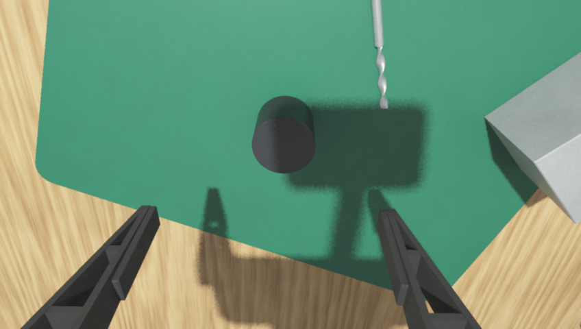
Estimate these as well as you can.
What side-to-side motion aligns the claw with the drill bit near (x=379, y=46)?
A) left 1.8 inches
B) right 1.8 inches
B) right 1.8 inches
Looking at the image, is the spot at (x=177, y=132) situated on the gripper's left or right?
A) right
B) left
B) left
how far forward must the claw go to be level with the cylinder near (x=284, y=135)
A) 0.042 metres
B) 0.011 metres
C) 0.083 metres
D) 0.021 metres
A) 0.042 metres
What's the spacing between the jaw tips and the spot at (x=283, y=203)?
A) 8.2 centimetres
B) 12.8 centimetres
A) 8.2 centimetres
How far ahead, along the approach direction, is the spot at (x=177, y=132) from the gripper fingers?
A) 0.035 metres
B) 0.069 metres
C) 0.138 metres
B) 0.069 metres
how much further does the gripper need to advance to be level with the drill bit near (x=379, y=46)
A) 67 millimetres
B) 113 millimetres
A) 67 millimetres
